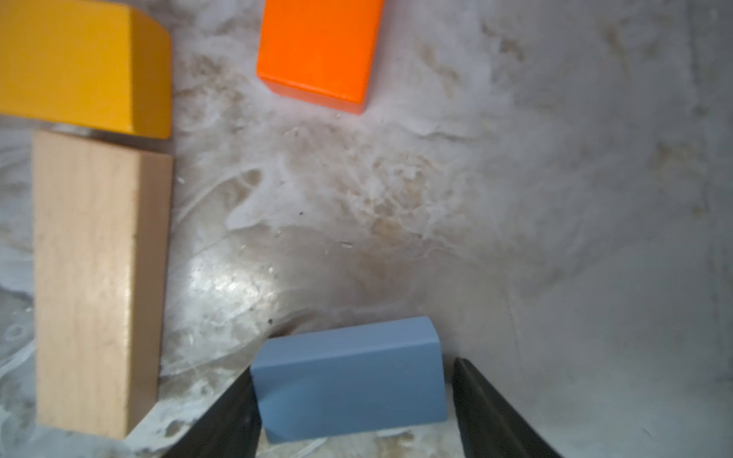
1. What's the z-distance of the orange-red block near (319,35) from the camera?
about 0.066 meters
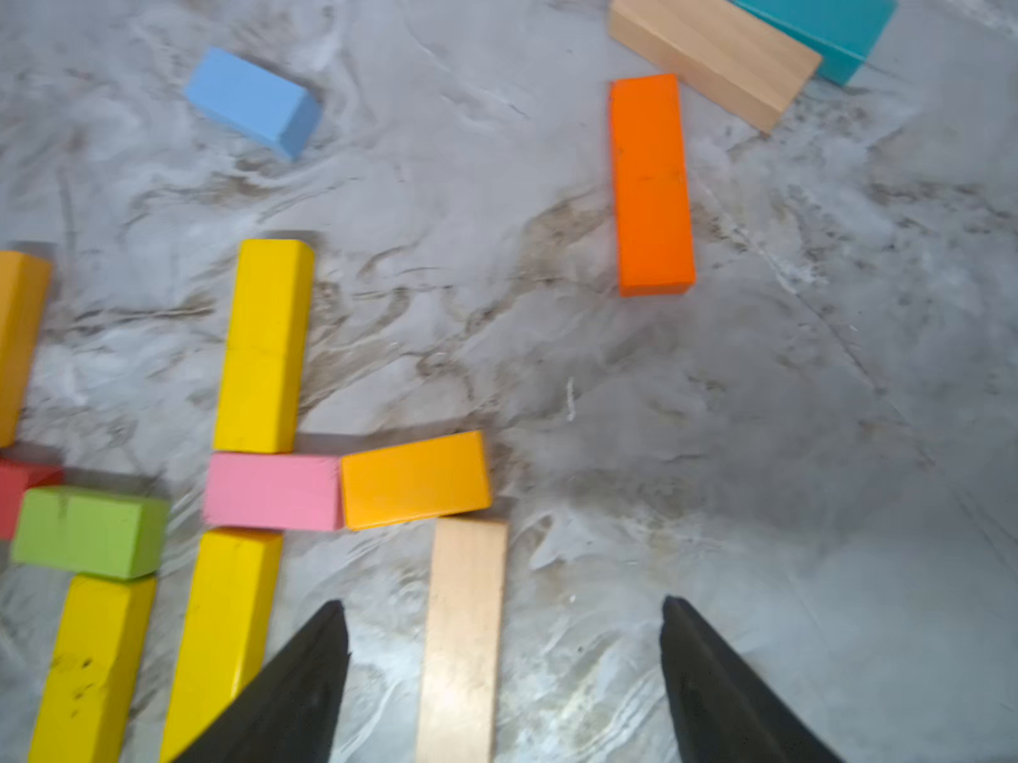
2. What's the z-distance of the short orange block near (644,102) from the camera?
about 0.185 meters
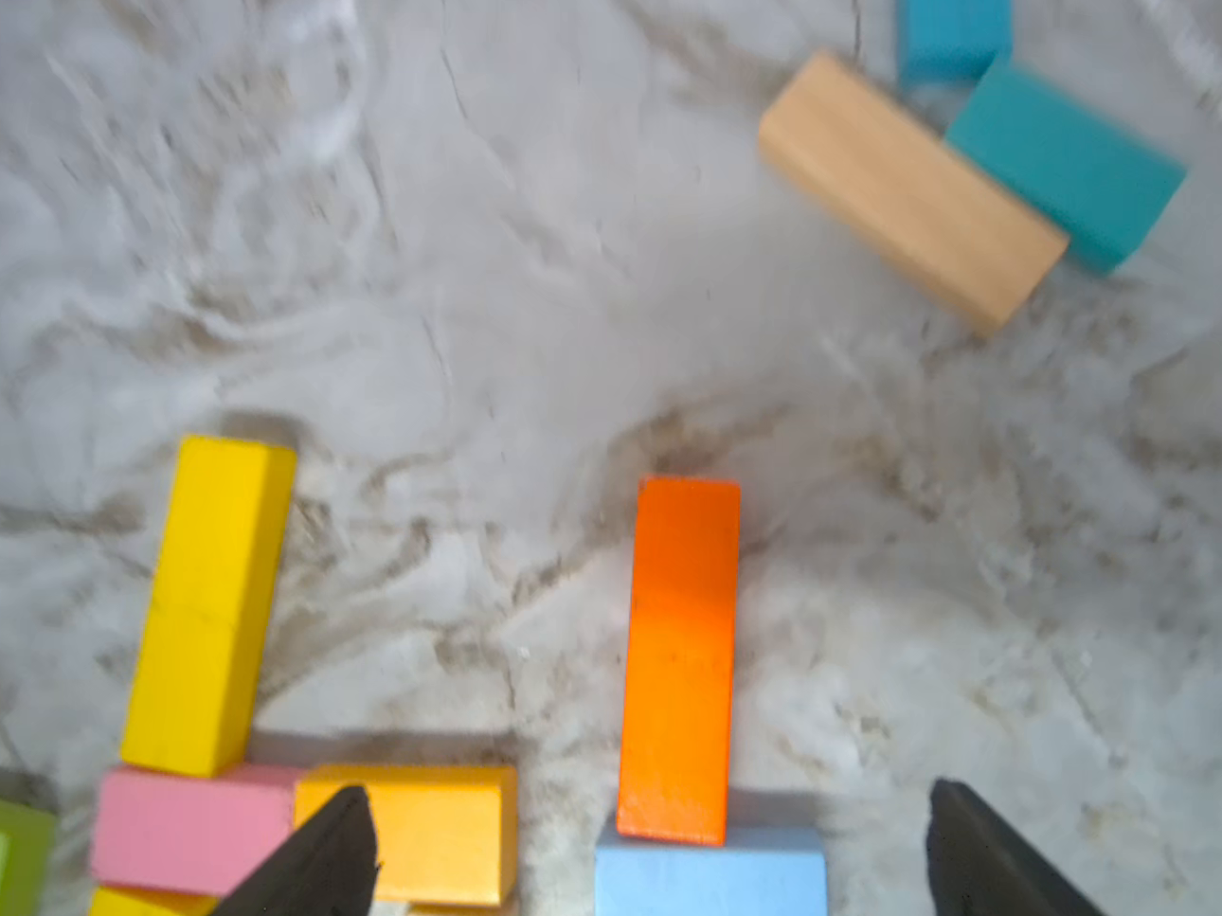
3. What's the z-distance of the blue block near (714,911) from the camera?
about 0.163 meters
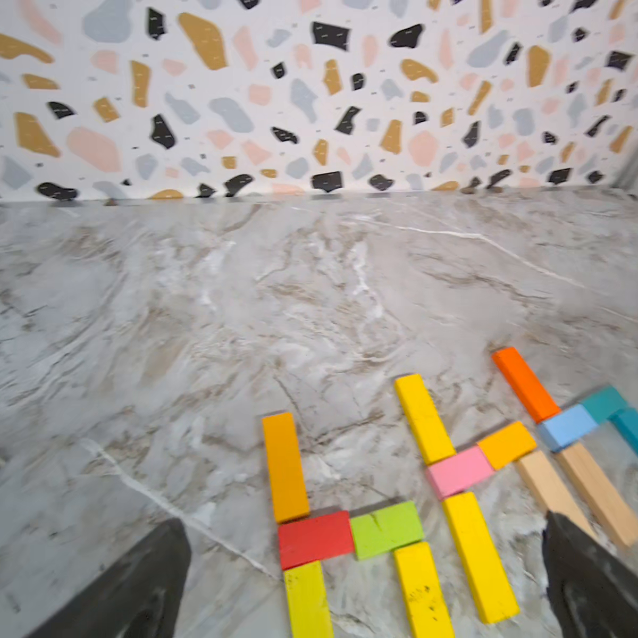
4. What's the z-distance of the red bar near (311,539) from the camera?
about 0.294 meters
